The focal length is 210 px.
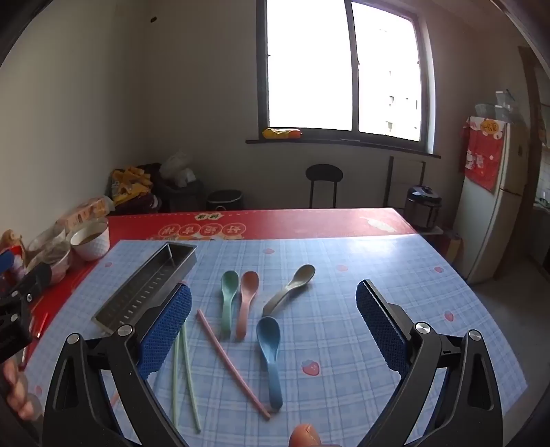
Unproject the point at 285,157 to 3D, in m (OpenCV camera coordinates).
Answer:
(0.092, -0.465, 1.347)

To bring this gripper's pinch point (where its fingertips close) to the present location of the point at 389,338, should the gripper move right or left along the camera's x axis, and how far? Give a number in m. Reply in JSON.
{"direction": "right", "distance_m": 0.047}

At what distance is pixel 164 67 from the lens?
1025 mm

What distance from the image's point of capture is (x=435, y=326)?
26.9 cm

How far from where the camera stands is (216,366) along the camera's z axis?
0.835 ft

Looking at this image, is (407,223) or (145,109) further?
(145,109)

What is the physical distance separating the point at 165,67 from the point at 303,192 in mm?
1370

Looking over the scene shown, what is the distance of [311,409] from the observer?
19.2 cm

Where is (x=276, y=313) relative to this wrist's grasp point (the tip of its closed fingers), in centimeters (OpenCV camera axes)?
(0.8, 11.0, 22.0)

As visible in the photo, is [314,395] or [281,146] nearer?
[314,395]

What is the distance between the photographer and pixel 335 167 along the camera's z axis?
1279 mm

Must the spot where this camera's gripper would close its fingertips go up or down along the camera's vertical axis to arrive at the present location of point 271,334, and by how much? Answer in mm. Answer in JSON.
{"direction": "down", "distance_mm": 124}

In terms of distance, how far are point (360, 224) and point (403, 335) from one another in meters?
0.627

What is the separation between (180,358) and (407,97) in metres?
2.034

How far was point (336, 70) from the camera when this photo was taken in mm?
1175

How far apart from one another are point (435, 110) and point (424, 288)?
1.650 meters

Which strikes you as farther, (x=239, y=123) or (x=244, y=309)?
(x=239, y=123)

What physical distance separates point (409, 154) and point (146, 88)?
202.2 centimetres

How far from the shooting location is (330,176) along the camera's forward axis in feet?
4.291

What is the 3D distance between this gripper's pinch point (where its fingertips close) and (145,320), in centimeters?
7.9

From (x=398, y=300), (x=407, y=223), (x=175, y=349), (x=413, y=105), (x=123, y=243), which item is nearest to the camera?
(x=175, y=349)

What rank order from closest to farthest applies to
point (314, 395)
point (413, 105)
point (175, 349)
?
point (314, 395) < point (175, 349) < point (413, 105)

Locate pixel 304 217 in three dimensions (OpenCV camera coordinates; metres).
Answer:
(0.110, -0.038, 0.692)

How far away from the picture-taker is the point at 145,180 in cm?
102.4

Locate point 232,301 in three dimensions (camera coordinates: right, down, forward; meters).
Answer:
(-0.072, 0.135, 0.376)

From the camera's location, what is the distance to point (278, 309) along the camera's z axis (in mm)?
358

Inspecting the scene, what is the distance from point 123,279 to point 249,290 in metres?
0.314
